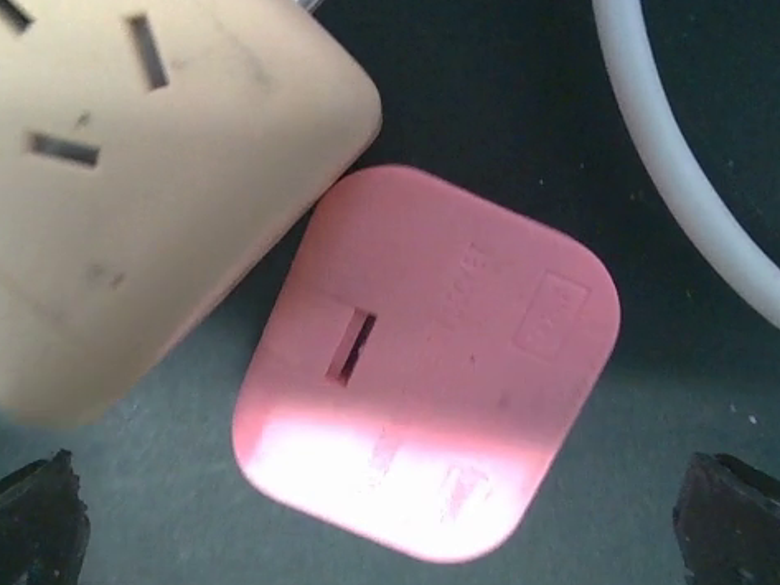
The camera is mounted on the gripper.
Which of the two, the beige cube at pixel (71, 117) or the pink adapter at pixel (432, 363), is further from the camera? The pink adapter
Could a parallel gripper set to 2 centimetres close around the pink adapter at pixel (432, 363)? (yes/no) No
